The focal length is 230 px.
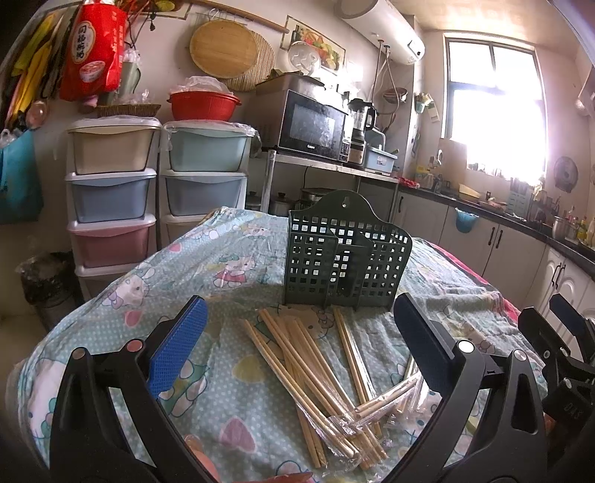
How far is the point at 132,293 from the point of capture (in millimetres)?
252

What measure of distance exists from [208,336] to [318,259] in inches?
6.48

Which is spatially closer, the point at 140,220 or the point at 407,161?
the point at 140,220

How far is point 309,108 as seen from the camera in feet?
2.891

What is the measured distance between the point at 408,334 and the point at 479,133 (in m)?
2.391

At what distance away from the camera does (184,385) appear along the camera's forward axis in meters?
0.150

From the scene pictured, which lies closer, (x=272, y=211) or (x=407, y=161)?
(x=272, y=211)

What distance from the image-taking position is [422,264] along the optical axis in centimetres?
52.4

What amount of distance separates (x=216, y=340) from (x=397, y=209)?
5.489 feet

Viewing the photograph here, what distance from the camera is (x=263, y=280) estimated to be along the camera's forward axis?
35.4cm

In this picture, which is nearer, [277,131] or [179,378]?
[179,378]

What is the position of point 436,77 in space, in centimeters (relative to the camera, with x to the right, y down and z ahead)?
(138.6, -159.3, 154.5)

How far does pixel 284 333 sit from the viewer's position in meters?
0.247

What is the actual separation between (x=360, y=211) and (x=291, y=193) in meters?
1.099

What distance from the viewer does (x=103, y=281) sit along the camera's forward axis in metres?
0.577

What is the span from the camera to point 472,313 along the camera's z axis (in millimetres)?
316

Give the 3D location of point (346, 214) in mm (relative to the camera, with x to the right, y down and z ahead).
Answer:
(76, -35, 348)
